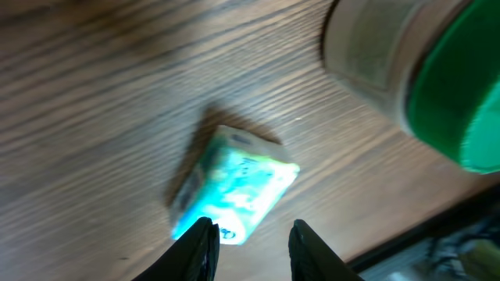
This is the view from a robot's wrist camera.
how much to move the arm left or right and up or down so it lines up with the round lid
=> 63 mm right, then 49 mm up
Report the depth value at the round lid.
=> 77 mm
